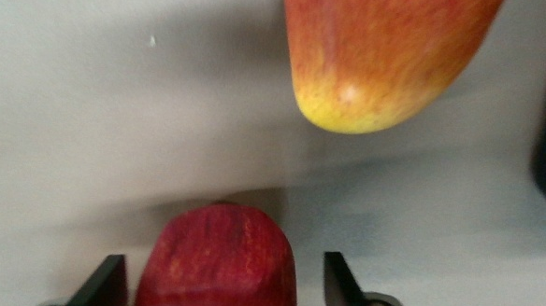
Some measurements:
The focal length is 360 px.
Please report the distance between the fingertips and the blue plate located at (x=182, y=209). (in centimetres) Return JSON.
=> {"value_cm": null}
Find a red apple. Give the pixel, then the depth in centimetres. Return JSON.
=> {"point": [215, 277], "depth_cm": 12.6}
